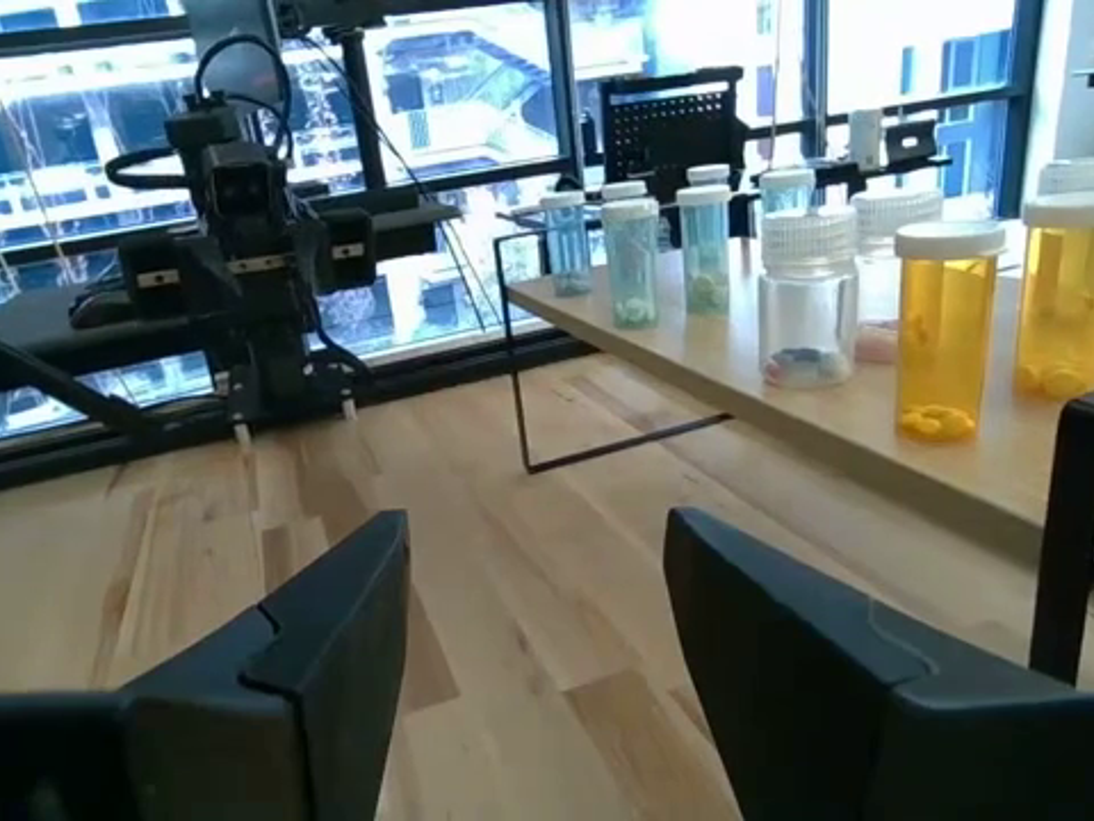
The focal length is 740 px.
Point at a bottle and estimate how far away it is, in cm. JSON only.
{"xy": [949, 252], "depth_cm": 20.1}
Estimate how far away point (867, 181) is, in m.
2.750
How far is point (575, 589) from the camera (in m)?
0.427
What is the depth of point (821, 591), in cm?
7.7
